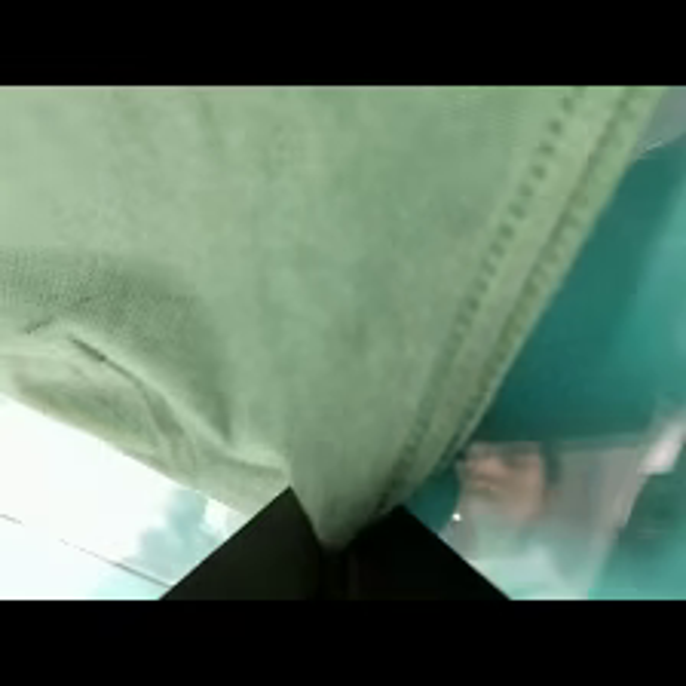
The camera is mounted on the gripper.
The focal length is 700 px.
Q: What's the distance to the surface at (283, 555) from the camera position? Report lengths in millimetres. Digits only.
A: 117
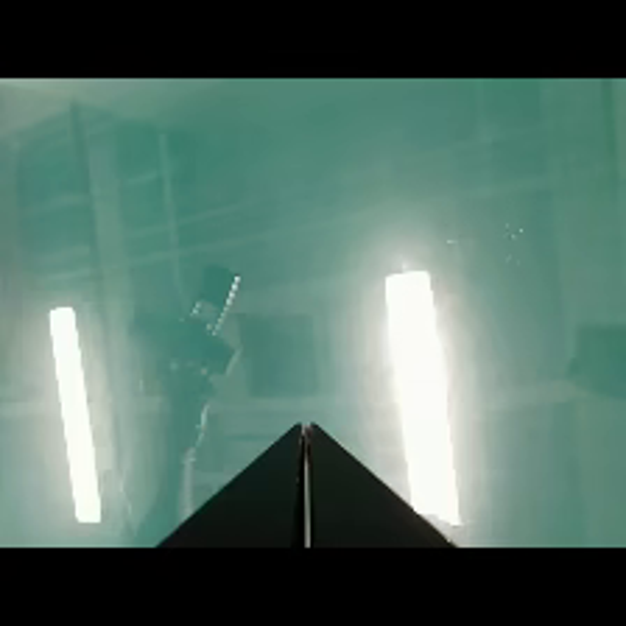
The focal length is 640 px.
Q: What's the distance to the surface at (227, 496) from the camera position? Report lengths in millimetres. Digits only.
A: 122
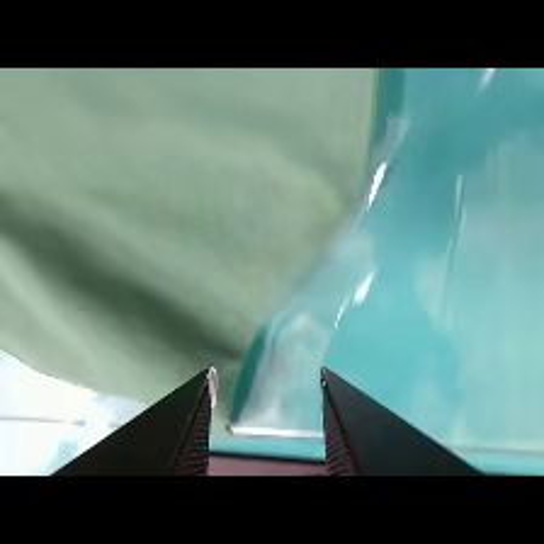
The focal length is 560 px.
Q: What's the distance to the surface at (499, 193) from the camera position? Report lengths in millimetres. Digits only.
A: 211
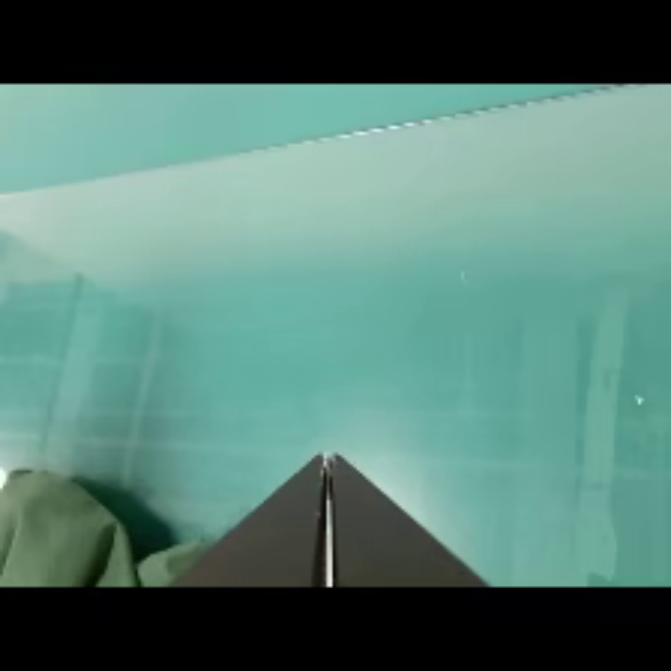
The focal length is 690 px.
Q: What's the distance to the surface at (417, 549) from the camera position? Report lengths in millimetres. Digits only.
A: 114
